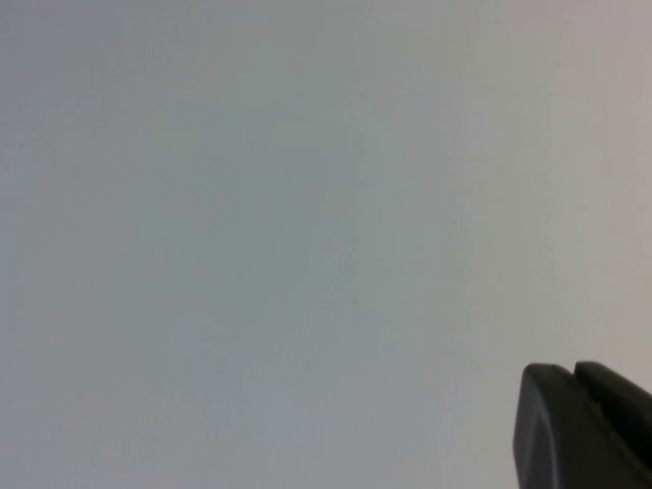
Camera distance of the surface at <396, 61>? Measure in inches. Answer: Approximately 20.8 inches
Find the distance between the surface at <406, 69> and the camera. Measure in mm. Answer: Approximately 529 millimeters
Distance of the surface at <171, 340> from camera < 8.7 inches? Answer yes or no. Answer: No
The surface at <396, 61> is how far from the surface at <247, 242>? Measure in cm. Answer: Approximately 20.5 centimeters
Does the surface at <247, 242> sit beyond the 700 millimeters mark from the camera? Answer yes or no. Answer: No
